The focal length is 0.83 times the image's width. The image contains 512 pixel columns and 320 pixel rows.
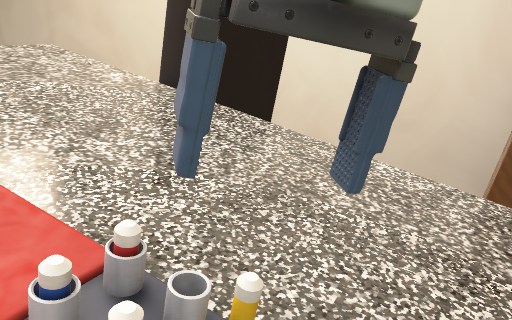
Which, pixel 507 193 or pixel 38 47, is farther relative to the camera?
pixel 507 193

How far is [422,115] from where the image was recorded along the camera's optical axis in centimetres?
178.1

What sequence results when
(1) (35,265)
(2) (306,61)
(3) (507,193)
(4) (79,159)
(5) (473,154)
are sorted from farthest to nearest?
(2) (306,61) > (5) (473,154) > (3) (507,193) > (4) (79,159) > (1) (35,265)

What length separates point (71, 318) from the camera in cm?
27.0

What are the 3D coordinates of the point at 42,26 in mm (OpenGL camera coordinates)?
(-1407, 880, -2822)

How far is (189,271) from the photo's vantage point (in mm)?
306

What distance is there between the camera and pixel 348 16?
0.678ft

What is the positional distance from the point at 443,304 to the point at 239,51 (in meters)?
0.82

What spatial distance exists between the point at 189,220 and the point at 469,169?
1.60 m

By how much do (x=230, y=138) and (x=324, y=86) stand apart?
134.9 cm

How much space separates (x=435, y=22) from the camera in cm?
167.2

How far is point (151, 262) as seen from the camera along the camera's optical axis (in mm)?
374

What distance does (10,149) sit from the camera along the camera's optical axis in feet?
1.70

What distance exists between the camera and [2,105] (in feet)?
2.10

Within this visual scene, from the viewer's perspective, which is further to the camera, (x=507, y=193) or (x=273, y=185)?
(x=507, y=193)

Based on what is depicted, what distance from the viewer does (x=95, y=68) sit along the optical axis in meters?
0.94

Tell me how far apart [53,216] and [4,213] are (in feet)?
0.13

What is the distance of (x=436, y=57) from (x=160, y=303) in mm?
1671

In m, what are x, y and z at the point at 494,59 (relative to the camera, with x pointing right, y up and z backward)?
(0.894, 0.377, -1.604)

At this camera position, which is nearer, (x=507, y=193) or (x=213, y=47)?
(x=213, y=47)

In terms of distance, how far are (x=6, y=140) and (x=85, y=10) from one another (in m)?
2.35

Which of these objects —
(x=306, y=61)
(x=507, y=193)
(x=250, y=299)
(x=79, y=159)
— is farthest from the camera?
(x=306, y=61)

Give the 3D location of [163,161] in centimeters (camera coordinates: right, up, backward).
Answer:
(-12.3, -0.2, -56.7)
